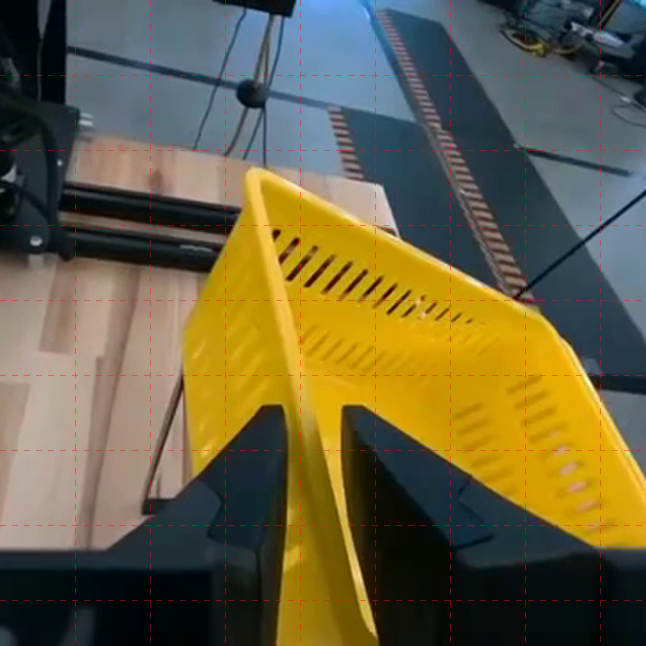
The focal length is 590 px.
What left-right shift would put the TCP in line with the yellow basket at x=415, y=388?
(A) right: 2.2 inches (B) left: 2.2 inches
(A) right: 2.2 inches
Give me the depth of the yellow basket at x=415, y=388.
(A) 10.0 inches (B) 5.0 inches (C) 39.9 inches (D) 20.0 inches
(A) 10.0 inches
